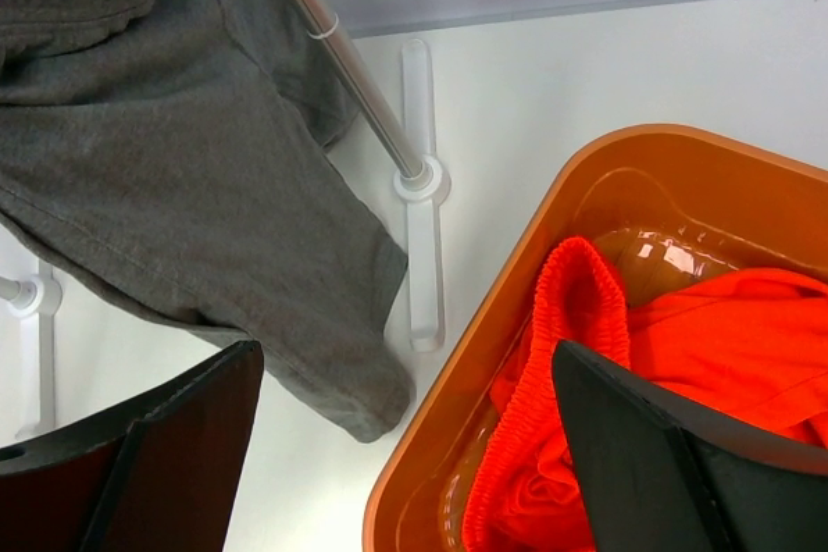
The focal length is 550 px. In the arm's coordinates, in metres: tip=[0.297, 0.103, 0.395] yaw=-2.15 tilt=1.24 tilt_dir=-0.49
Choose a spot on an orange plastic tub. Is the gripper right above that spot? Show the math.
Orange plastic tub: pixel (685, 205)
Going straight down, the gripper lands at: (511, 433)
Offset right in the image ≈ 0.152 m
Offset up in the image ≈ 0.175 m
Image right, in the arm's axes = (cos(yaw), sin(yaw)) = (cos(-2.15), sin(-2.15)) = (-0.547, -0.837)
Image up, in the arm's axes = (-sin(yaw), cos(yaw)) = (0.837, -0.547)
Move = offset right × image right + offset up × image up = 0.152 × (-0.547, -0.837) + 0.175 × (0.837, -0.547) = (0.063, -0.223) m
Target = tip + move = (0.297, 0.103) + (0.063, -0.223) = (0.360, -0.120) m
Distance to move = √(0.063² + (-0.223)²) = 0.232 m
Lined up (within 0.02 m)? 0.232 ≥ 0.02, so no
